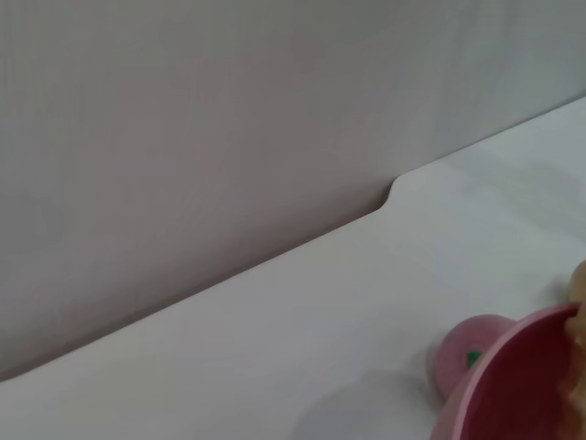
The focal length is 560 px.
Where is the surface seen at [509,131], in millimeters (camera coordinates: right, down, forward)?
(241, -99, 611)

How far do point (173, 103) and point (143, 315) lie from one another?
0.165 m

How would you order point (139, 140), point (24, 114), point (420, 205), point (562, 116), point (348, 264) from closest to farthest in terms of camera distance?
point (24, 114)
point (139, 140)
point (348, 264)
point (420, 205)
point (562, 116)

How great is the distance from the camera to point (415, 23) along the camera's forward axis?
1.280 ft

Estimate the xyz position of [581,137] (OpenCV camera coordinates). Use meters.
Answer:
(0.329, -0.095, 0.628)

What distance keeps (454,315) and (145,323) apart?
0.212 metres

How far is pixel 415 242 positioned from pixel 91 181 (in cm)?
26.0

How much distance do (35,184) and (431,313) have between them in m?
0.268

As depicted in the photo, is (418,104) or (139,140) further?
(418,104)

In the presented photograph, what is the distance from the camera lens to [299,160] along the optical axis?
401mm

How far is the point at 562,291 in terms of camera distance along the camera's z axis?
1.421ft

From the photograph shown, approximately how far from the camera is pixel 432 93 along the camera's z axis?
46.6 cm

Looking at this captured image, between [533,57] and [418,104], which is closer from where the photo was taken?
[418,104]

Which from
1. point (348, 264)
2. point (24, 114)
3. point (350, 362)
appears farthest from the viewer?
point (348, 264)

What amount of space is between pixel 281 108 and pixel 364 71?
0.241ft

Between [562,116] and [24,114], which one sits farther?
[562,116]

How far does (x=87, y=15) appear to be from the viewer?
0.778 ft

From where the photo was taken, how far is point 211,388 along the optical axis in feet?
1.064

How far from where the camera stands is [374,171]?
0.483 metres

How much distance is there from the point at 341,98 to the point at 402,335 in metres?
0.167

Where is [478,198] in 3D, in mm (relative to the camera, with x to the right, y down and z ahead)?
(173, -22, 508)

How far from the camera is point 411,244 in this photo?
446mm

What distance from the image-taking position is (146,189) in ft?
1.052
